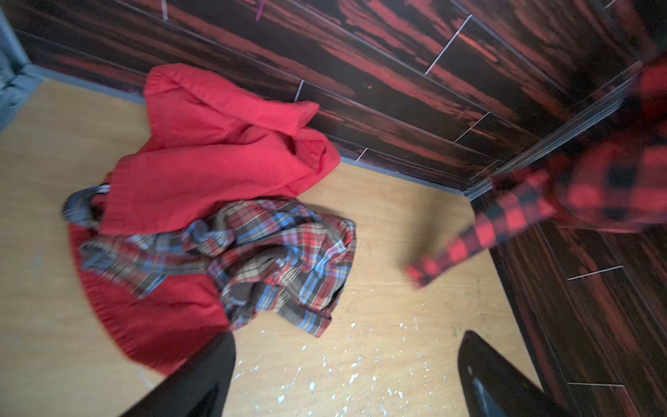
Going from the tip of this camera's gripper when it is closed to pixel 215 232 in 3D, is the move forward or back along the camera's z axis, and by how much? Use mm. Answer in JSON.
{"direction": "forward", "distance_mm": 234}

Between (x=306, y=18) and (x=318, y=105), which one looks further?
(x=318, y=105)

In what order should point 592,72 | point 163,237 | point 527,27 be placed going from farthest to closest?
point 592,72, point 527,27, point 163,237

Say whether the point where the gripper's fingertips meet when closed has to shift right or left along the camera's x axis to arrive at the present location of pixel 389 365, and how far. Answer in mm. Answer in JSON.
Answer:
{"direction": "right", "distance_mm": 96}

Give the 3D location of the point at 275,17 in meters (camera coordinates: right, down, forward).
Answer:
(-0.102, -0.284, 0.369)

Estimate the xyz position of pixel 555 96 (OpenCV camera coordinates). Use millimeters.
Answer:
(524, -258, 567)

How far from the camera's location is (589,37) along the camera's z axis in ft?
1.482

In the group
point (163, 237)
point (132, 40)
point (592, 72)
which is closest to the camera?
point (163, 237)

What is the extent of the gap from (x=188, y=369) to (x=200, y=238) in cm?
29.2

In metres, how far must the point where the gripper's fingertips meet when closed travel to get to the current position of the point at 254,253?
0.271

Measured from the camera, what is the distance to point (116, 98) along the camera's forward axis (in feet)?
1.431

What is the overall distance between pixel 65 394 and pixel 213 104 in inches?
15.04

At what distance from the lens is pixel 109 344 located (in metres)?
0.293

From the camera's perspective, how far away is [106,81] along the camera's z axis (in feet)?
1.366

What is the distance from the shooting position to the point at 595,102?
580 millimetres

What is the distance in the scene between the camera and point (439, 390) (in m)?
0.470

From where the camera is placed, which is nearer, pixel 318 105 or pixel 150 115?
pixel 150 115

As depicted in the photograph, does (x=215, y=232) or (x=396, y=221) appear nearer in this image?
(x=215, y=232)

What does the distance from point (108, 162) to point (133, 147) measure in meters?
0.046

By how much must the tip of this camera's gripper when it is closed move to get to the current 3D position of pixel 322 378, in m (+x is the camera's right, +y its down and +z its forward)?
(-0.027, 0.208, 0.290)

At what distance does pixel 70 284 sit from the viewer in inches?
11.78

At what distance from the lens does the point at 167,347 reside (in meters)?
0.295

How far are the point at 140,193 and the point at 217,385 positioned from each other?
338 mm

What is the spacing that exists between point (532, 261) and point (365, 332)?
582mm

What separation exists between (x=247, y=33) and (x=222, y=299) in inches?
15.45

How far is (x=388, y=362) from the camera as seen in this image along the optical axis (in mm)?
448

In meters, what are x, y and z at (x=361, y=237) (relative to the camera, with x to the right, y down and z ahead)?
(0.052, 0.062, 0.557)
